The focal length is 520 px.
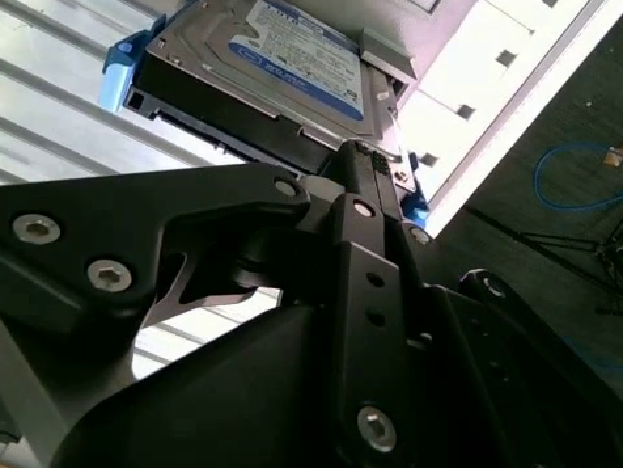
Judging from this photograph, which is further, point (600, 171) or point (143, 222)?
point (600, 171)

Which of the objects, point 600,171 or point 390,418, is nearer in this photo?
point 390,418

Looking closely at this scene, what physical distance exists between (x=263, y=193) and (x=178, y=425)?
0.06 meters

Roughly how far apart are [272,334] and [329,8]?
0.807 feet

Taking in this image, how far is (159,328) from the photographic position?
1.463 ft

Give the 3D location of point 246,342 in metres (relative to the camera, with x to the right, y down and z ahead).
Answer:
(-0.010, 0.016, 0.079)

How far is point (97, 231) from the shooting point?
3.15 inches

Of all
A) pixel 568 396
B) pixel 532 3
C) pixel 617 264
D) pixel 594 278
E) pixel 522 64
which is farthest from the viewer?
pixel 594 278

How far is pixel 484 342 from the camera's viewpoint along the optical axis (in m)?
0.09

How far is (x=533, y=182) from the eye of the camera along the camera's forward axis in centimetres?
126.5

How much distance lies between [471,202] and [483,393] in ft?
4.23

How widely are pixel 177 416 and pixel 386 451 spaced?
0.03 metres

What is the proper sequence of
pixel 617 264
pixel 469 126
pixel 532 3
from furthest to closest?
1. pixel 617 264
2. pixel 469 126
3. pixel 532 3

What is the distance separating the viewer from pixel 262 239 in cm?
11.1

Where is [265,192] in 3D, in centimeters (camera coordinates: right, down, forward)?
(-1.0, -0.9, 11.0)

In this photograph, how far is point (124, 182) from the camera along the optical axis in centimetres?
9.3

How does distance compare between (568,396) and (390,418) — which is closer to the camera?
(390,418)

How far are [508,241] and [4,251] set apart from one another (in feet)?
4.62

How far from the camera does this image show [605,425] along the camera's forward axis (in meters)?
0.09

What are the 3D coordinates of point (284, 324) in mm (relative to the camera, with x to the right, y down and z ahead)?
(-4, 15, 85)

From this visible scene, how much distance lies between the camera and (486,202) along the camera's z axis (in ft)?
4.27

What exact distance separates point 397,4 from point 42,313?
0.26m

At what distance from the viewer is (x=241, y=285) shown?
0.12m
